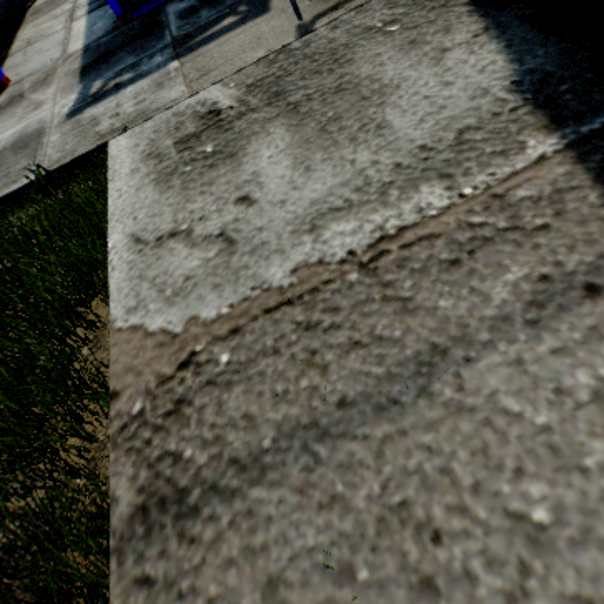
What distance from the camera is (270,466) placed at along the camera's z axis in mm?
2114

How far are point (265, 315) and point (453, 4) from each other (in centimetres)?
284

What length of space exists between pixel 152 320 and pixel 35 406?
1.38 m

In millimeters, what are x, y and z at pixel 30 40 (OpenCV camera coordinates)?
(-5523, -5348, 10212)

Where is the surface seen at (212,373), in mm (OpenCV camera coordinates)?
(-405, 307, 2492)

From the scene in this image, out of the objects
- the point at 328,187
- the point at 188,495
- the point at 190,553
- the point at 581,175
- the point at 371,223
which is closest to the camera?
the point at 190,553

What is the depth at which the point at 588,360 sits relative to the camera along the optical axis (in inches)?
73.9

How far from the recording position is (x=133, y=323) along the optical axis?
2909mm

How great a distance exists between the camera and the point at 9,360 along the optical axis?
390 cm

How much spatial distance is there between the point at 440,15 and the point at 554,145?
1787mm

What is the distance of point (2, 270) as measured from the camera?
184 inches

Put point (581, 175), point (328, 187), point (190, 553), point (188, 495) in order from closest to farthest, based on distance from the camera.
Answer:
point (190, 553), point (188, 495), point (581, 175), point (328, 187)

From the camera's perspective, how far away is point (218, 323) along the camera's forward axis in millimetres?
2664

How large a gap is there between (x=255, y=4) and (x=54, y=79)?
3541 millimetres

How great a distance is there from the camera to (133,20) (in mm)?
8337

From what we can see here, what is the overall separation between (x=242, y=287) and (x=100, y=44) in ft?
24.5

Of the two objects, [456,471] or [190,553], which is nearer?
[456,471]

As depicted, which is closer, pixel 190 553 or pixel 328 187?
pixel 190 553

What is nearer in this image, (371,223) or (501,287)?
(501,287)

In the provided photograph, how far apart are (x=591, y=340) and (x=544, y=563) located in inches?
29.3

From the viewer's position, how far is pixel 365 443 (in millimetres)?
2021

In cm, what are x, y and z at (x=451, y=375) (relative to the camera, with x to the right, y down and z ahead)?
(56, 26, 204)

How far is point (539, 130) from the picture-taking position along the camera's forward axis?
260cm
